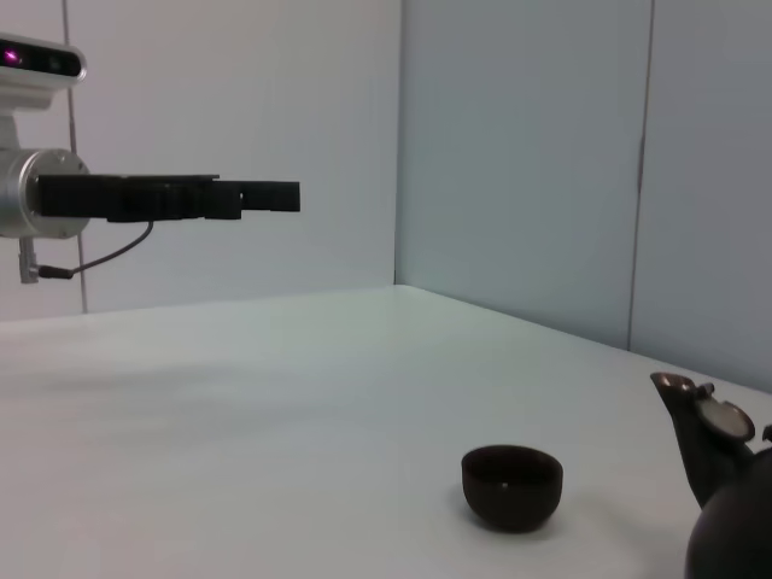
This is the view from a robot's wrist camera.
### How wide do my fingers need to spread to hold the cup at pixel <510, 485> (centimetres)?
Approximately 4.9 cm

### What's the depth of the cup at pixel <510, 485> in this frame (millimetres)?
Approximately 356 mm

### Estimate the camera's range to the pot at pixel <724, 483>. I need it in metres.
Approximately 0.294 m

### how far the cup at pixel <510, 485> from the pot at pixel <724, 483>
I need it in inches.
Approximately 3.9 in

